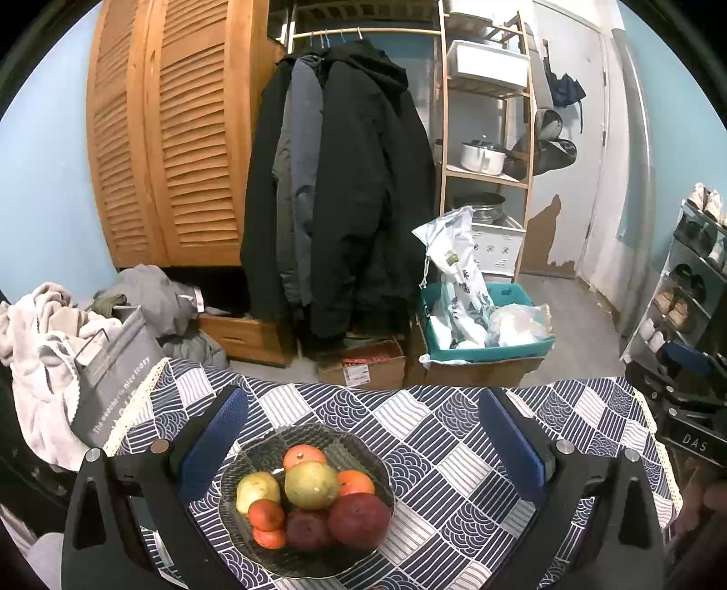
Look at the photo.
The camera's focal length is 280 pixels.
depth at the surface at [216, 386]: 479 millimetres
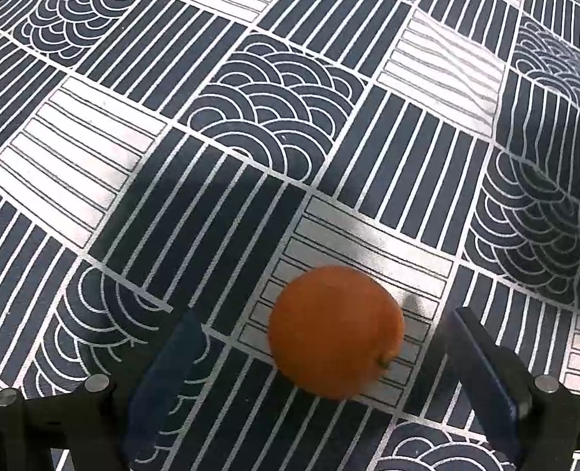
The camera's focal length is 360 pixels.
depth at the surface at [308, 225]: 152 millimetres
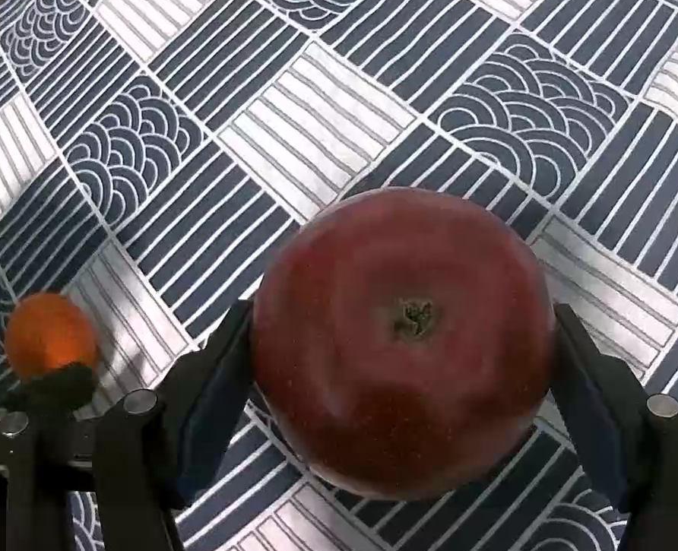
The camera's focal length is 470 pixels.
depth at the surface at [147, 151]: 227 millimetres
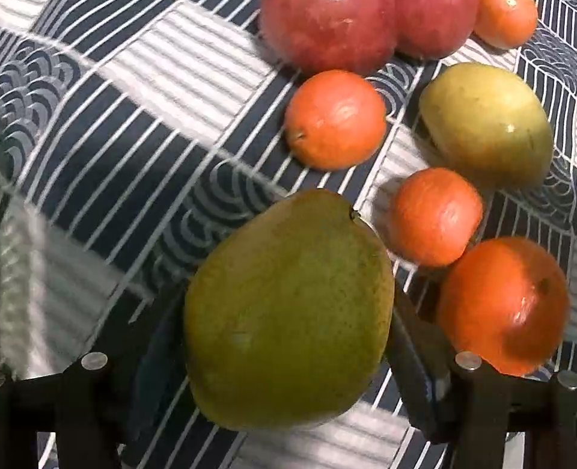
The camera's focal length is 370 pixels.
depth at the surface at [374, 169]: 190 millimetres
